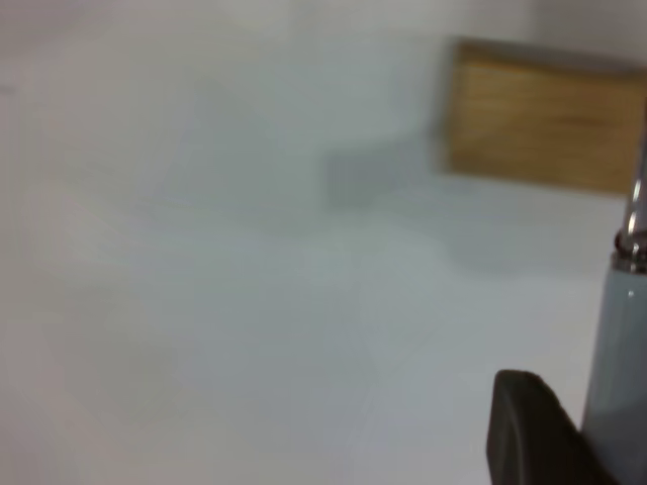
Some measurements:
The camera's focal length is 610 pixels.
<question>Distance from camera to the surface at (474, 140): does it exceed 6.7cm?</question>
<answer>yes</answer>
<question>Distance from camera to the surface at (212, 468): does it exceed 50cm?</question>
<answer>no</answer>
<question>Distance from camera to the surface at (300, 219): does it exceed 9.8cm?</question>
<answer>yes</answer>
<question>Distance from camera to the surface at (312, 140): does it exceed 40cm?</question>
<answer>no</answer>
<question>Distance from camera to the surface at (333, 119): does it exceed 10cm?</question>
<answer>yes</answer>
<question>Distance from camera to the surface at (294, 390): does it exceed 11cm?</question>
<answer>yes</answer>
